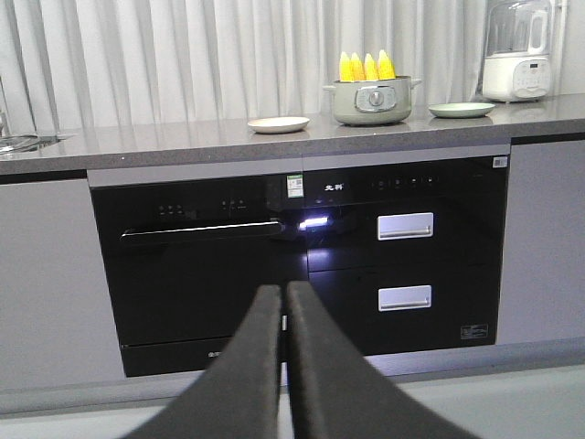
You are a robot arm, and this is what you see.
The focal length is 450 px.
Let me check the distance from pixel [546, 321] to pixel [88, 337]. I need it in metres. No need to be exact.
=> 1.43 m.
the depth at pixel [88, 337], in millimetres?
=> 1367 mm.
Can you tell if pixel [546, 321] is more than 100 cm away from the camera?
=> Yep.
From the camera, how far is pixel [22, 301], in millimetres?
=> 1316 mm.
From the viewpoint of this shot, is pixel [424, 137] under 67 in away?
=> Yep.
